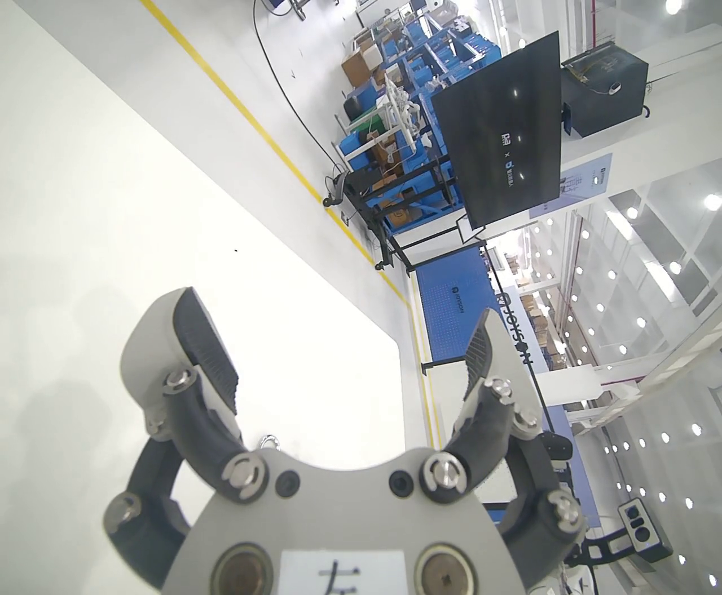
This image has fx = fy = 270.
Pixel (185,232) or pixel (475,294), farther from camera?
pixel (475,294)

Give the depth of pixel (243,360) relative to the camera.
32 cm

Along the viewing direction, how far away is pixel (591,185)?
281 cm

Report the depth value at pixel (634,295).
397 cm

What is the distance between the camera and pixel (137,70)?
109 cm

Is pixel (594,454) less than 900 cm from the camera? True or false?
true

